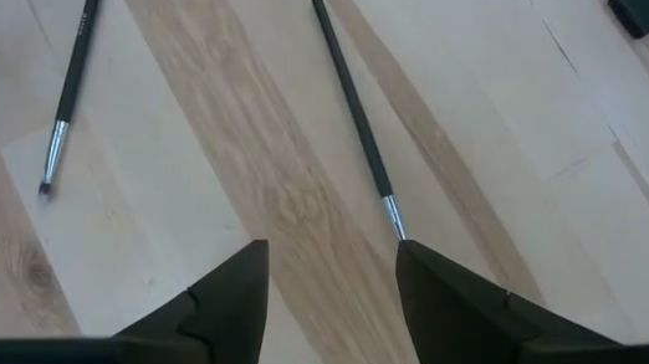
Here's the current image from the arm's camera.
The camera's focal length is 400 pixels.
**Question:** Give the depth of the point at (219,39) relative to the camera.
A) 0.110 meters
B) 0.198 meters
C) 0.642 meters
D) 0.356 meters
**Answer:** B

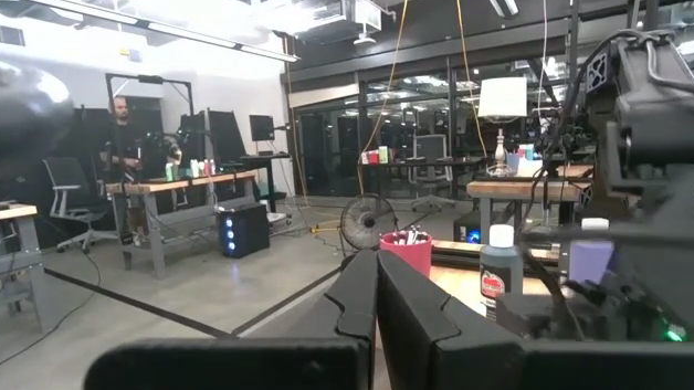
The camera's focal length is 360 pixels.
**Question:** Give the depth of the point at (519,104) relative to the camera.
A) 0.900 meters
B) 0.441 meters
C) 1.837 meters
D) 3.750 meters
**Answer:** C

